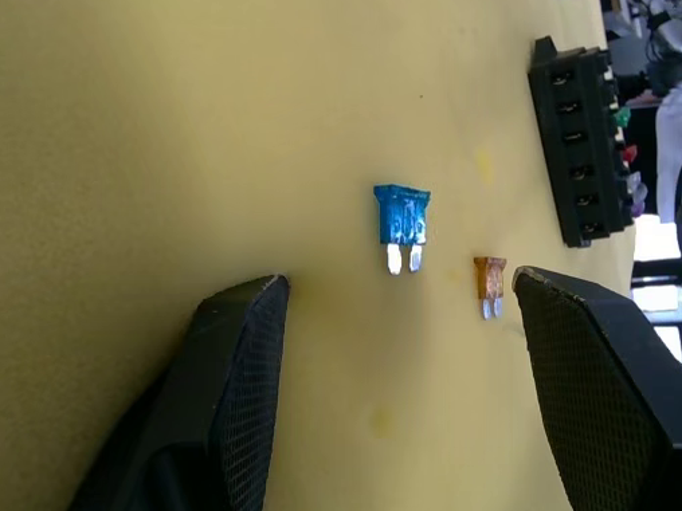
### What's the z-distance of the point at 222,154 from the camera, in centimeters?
8.7 cm or so.

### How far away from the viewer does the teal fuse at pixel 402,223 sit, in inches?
It's about 4.8 in away.

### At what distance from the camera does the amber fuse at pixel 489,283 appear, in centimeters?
Roughly 15.6 cm from the viewpoint.

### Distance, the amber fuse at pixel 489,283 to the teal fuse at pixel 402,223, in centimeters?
Around 4.9 cm, point to point.

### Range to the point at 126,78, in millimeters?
About 75 mm.

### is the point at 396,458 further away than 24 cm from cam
no

